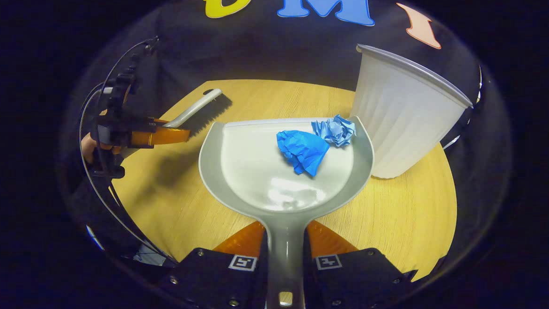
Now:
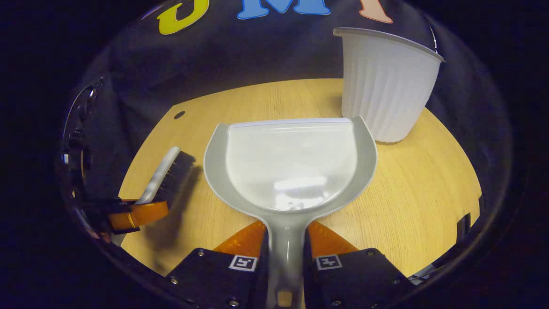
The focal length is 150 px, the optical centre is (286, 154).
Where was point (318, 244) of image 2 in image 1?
on the gripper
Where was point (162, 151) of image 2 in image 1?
hidden
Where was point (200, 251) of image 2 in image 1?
on the gripper
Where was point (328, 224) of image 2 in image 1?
hidden
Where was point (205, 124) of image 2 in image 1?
hidden
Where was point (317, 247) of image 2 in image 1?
on the gripper
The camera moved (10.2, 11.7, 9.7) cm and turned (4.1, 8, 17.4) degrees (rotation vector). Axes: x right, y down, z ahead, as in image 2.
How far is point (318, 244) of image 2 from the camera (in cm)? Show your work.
In image 1: it moves with the camera, so can't triangulate
Depth ≈ 8.8 cm
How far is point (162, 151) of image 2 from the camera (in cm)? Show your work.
In image 1: hidden, so can't triangulate
Depth ≈ 27.8 cm
